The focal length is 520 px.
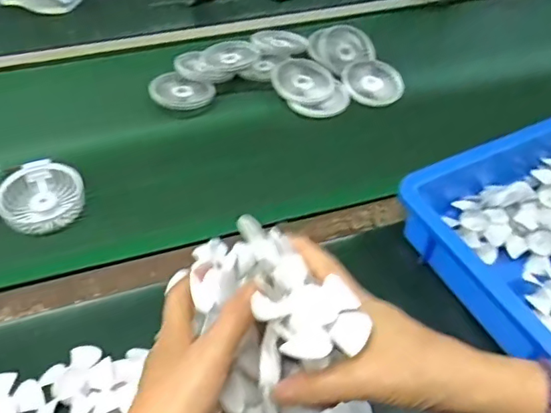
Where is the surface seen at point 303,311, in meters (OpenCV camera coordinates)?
(0.017, 0.064, 0.318)

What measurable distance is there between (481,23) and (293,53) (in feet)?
1.42

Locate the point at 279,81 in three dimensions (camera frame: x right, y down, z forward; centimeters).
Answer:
(0.6, -18.3, 76.9)

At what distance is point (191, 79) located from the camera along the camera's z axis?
0.79 m

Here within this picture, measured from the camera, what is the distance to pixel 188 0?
940 millimetres

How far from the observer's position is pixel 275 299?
0.33 metres

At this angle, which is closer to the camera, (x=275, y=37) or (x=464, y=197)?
(x=464, y=197)

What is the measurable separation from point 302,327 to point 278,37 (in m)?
0.65

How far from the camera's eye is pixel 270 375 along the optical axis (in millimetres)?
338

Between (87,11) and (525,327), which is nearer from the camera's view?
(525,327)

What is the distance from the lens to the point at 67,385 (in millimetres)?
453

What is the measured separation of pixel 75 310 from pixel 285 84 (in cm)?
43.7

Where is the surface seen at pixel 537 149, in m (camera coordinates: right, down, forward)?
(0.343, -0.075, 0.692)

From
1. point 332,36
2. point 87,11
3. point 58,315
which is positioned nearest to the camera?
point 58,315

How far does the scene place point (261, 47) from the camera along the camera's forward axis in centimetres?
83.5

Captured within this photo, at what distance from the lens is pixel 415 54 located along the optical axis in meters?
0.96

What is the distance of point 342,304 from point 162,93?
0.53 meters

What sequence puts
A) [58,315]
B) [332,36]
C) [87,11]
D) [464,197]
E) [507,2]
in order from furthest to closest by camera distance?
[507,2] → [87,11] → [332,36] → [464,197] → [58,315]

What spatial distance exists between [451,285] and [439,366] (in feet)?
0.84

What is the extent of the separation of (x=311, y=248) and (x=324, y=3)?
749 mm

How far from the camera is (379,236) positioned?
23.48 inches

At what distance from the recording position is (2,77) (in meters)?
0.80

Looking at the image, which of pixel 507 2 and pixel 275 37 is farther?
pixel 507 2
